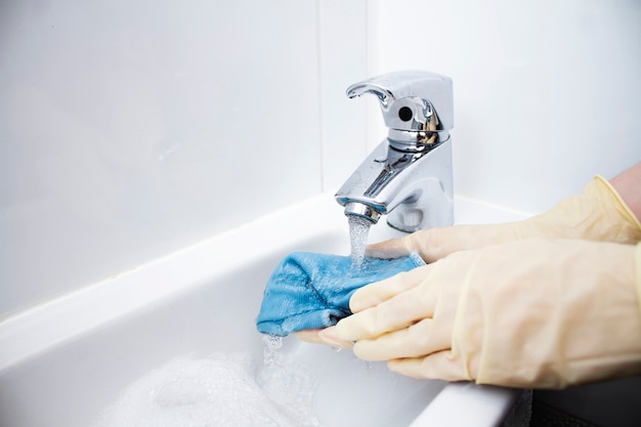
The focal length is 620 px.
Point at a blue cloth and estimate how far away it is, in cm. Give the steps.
Position in the image: (319, 289)
Endpoints: (256, 319), (416, 254)
Size in the image = √((416 − 256)² + (319 − 254)²) = 173 px
True size ≈ 15.0 cm
Depth = focal length × true size / size in the image = 620 × 15.0 / 173 = 53.8 cm
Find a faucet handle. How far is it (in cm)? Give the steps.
Position in the image: (411, 99)
Endpoints: (349, 86), (453, 110)
Size in the image = √((453 − 349)² + (110 − 86)²) = 107 px
True size ≈ 9.2 cm
Depth = focal length × true size / size in the image = 620 × 9.2 / 107 = 53.3 cm
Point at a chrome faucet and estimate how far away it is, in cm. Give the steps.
Position in the image: (406, 155)
Endpoints: (397, 228), (418, 71)
Size in the image = √((418 − 397)² + (228 − 71)²) = 158 px
True size ≈ 14.1 cm
Depth = focal length × true size / size in the image = 620 × 14.1 / 158 = 55.3 cm
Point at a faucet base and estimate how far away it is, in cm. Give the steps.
Position in the image: (424, 209)
Endpoints: (389, 225), (451, 196)
Size in the image = √((451 − 389)² + (225 − 196)²) = 68 px
True size ≈ 6.7 cm
Depth = focal length × true size / size in the image = 620 × 6.7 / 68 = 61.1 cm
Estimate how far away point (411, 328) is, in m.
0.45
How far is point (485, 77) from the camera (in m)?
0.62
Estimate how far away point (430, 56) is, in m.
0.66
